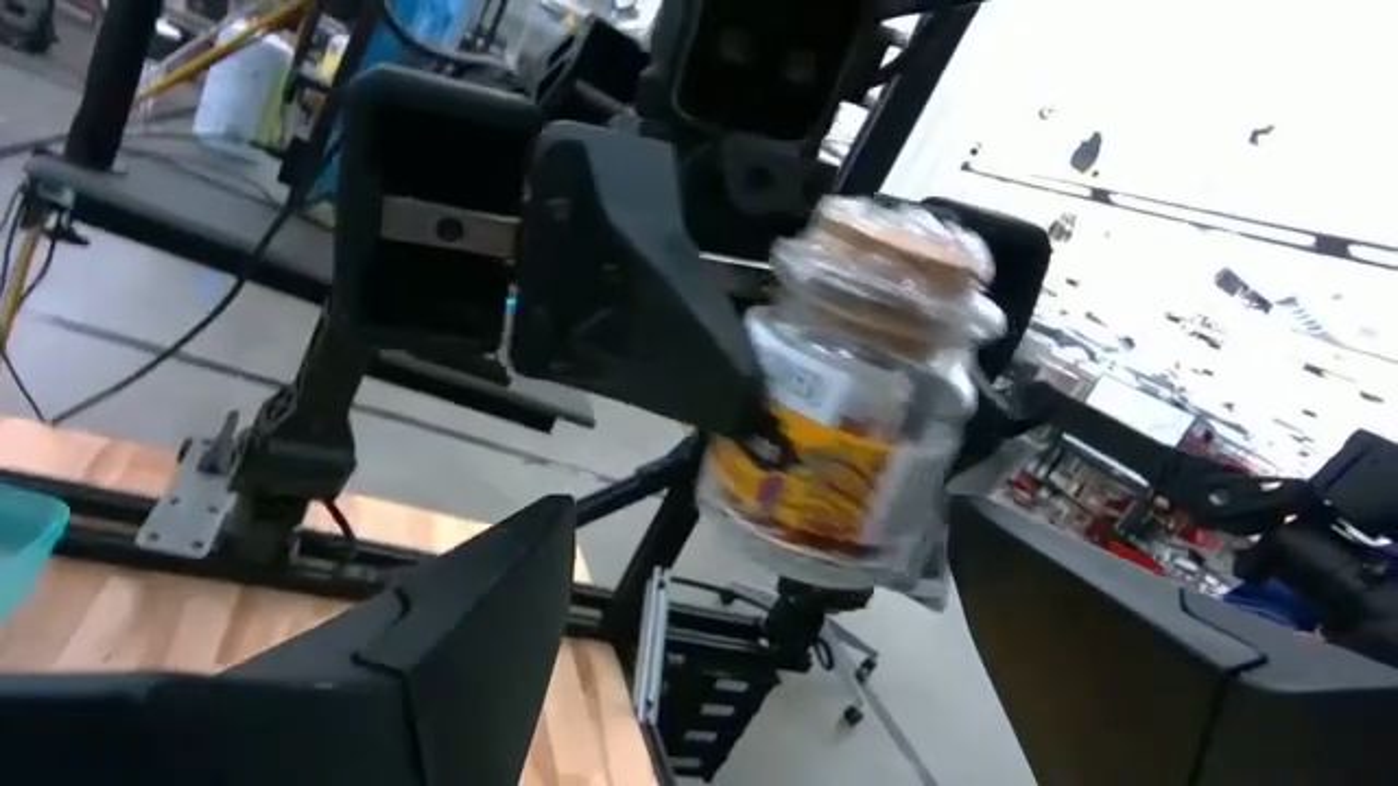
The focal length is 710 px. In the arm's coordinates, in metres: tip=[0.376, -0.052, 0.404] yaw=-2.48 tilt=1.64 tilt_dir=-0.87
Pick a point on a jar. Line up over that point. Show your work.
Jar: pixel (859, 394)
Going straight down, the gripper lands at: (770, 522)
Gap right in the image ≈ 0.003 m
Gap up in the image ≈ 0.002 m
Image right, in the arm's axes = (cos(yaw), sin(yaw)) = (cos(-2.48), sin(-2.48)) = (-0.789, -0.614)
Image up, in the arm's axes = (-sin(yaw), cos(yaw)) = (0.614, -0.789)
Move = gap right · image right + gap up · image up = 0.003 · (-0.789, -0.614) + 0.002 · (0.614, -0.789) = (-0.001, -0.003) m
Target = tip + move = (0.376, -0.052) + (-0.001, -0.003) = (0.375, -0.055) m
Length of the move = √((-0.001)² + (-0.003)²) = 0.003 m
Lined up before moving (within 0.02 m)? 0.003 < 0.02, so yes
